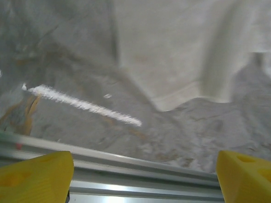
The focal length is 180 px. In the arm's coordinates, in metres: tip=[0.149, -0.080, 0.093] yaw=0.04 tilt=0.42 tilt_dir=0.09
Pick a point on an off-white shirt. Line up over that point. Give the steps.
Off-white shirt: pixel (176, 41)
Where the gripper would land: (105, 95)
Gap right in the picture ≈ 0.072 m
Gap up in the picture ≈ 0.043 m
Picture right, in the arm's axes = (cos(yaw), sin(yaw)) = (cos(0.04), sin(0.04)) = (0.999, 0.040)
Picture up, in the arm's axes = (-sin(yaw), cos(yaw)) = (-0.040, 0.999)
Move = gap right * picture right + gap up * picture up = 0.072 * (0.999, 0.040) + 0.043 * (-0.040, 0.999) = (0.070, 0.046) m
New position = tip + move = (0.149, -0.080) + (0.070, 0.046) = (0.219, -0.034) m
Distance to move = sqrt(0.070^2 + 0.046^2) = 0.084 m
Lined up already (within 0.02 m)? 0.084 >= 0.02, so no
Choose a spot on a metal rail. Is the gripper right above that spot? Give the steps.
Metal rail: pixel (139, 166)
Where the gripper would land: (105, 95)
Gap right in the picture ≈ 0.034 m
Gap up in the picture ≈ -0.104 m
Picture right, in the arm's axes = (cos(yaw), sin(yaw)) = (cos(0.04), sin(0.04)) = (0.999, 0.040)
Picture up, in the arm's axes = (-sin(yaw), cos(yaw)) = (-0.040, 0.999)
Move = gap right * picture right + gap up * picture up = 0.034 * (0.999, 0.040) + (-0.104) * (-0.040, 0.999) = (0.038, -0.103) m
New position = tip + move = (0.149, -0.080) + (0.038, -0.103) = (0.187, -0.183) m
Distance to move = sqrt(0.038^2 + (-0.103)^2) = 0.110 m
Lined up (within 0.02 m)? 0.110 >= 0.02, so no
